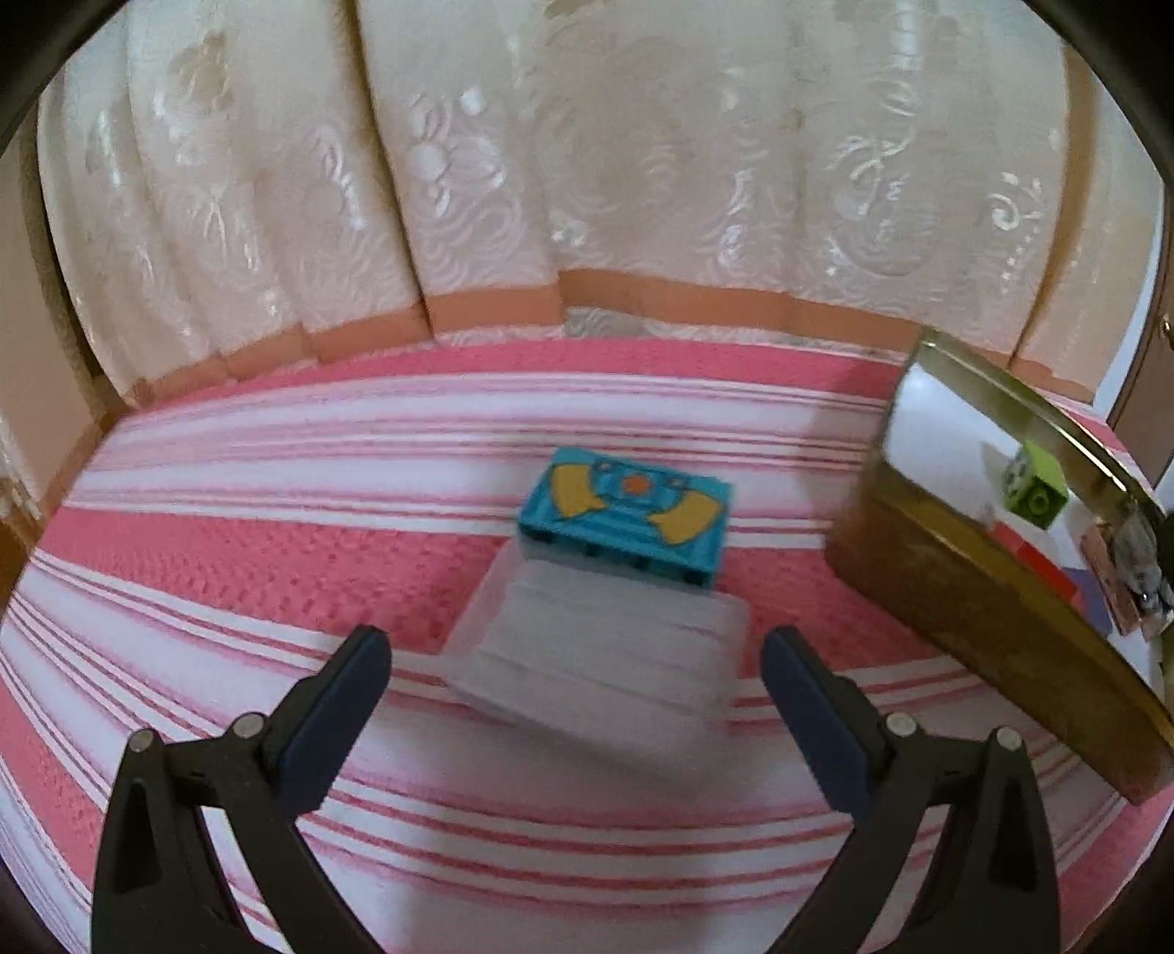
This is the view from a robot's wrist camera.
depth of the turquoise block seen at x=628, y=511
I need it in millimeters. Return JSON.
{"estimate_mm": 139}

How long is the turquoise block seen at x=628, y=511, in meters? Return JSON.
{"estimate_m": 0.063}

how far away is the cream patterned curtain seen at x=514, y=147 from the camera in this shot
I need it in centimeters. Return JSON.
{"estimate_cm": 18.8}

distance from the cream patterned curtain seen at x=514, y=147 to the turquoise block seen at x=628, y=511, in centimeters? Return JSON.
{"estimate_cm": 20.8}

